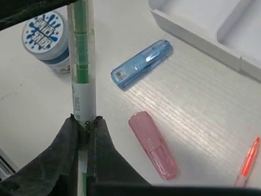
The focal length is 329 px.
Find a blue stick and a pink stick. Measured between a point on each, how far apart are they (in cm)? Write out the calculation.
Blue stick: at (141, 63), depth ≈ 41.3 cm
Pink stick: at (152, 145), depth ≈ 37.8 cm
Gap in the image plane ≈ 9.7 cm
Depth gap = 41.3 − 37.8 = 3.5 cm
Distance = √(gap in the image plane² + depth gap²) = √(9.7² + 3.5²) = 10.3 cm
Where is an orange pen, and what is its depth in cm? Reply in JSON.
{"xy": [246, 162], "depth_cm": 34.3}
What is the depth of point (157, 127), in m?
0.393
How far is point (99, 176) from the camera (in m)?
0.083
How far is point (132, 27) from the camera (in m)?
0.446
